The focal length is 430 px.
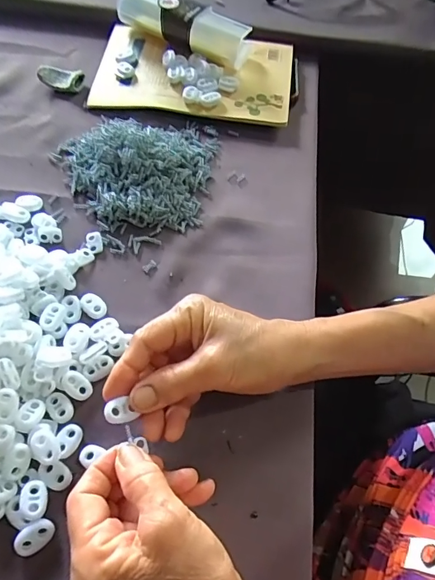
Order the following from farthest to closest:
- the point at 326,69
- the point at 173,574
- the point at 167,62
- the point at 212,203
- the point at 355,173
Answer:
the point at 355,173, the point at 326,69, the point at 167,62, the point at 212,203, the point at 173,574

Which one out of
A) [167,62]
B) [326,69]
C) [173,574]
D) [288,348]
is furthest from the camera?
[326,69]

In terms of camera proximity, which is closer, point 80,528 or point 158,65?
point 80,528

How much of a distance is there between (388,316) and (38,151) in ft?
1.152

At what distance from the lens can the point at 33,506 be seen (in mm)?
256

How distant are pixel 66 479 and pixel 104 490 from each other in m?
0.054

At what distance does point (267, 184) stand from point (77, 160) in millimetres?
179

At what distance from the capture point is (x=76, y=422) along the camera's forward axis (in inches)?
11.40

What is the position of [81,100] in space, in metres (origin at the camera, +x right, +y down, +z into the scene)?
(-0.143, -0.199, 0.470)

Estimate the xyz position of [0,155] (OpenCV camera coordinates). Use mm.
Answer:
(-206, -127, 423)

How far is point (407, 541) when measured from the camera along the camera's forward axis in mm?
239

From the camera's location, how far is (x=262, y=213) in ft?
1.296

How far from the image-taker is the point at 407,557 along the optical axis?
0.231 metres

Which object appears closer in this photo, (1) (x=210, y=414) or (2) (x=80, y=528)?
(2) (x=80, y=528)

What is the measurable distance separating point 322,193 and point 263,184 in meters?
0.364

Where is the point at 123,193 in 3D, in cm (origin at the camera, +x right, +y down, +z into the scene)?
(-8.1, -8.3, 38.3)

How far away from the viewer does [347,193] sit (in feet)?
2.407

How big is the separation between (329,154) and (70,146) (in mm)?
401

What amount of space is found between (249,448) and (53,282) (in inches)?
7.60

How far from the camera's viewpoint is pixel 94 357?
312mm

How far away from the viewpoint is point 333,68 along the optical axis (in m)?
0.540

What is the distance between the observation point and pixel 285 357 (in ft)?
0.848

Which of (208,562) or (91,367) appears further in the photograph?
(91,367)
